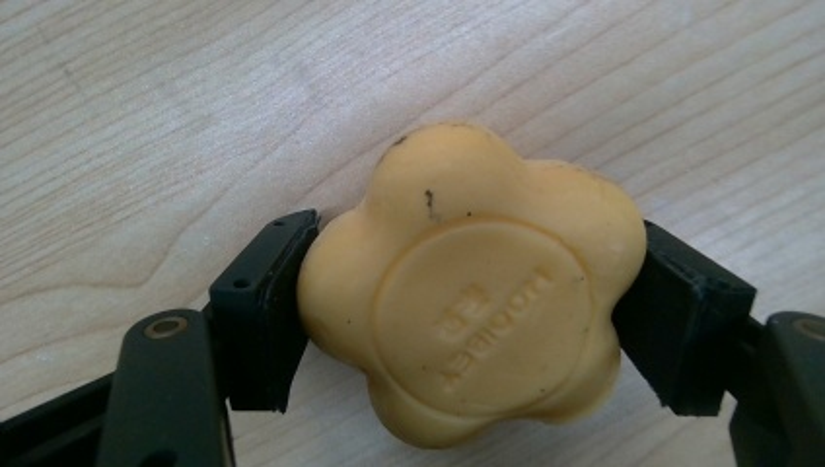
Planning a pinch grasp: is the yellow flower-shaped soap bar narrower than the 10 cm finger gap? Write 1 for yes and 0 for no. 1
